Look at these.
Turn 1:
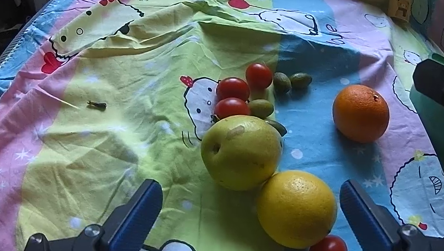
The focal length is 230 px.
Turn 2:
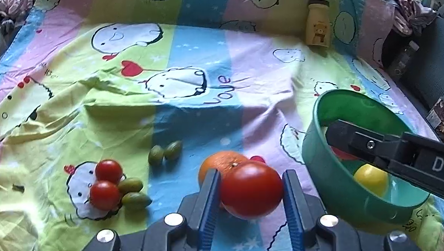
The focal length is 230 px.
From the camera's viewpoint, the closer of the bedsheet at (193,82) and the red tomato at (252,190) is the red tomato.
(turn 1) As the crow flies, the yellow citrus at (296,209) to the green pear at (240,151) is 49 mm.
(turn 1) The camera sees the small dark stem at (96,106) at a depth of 192 mm.
